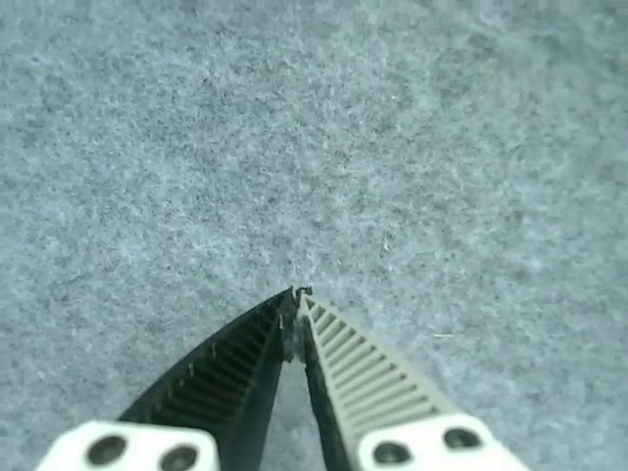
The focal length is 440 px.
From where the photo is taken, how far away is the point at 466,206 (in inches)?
5.26

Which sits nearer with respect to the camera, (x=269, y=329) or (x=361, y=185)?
(x=269, y=329)

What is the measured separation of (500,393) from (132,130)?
14.3 centimetres

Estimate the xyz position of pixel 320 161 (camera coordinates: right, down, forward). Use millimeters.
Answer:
(2, -23, 137)

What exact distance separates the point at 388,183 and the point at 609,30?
7.6 cm

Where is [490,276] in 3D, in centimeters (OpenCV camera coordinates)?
(5.4, 1.3, 13.6)

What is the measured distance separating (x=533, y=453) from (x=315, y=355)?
0.294 feet

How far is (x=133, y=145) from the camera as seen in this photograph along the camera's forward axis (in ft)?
0.465

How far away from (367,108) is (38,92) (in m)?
0.105

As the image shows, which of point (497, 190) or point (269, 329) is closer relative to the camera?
point (269, 329)

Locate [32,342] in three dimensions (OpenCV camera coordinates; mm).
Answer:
(-94, 36, 149)

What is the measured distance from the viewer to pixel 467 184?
133mm

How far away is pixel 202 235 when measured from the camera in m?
0.141

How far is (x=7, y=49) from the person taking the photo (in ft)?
0.466

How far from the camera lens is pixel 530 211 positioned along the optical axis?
13.3 cm

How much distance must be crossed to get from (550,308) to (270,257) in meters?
0.088

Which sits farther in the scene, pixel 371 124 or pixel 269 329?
pixel 371 124

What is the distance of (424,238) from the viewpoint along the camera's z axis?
135 millimetres

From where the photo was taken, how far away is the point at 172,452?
0.227 ft

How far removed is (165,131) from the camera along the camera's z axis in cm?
14.0

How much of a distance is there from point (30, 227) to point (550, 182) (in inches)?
6.48
